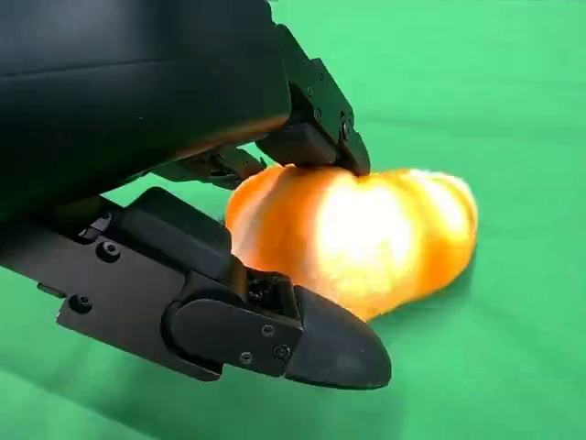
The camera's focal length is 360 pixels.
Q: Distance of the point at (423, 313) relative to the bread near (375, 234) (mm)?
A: 45 mm.
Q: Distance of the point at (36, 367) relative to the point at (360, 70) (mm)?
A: 296 mm.
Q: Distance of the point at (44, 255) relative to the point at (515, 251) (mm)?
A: 172 mm.
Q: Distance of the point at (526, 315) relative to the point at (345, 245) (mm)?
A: 79 mm.
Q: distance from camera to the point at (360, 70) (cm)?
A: 31 cm.
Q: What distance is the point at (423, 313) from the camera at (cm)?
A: 14 cm.
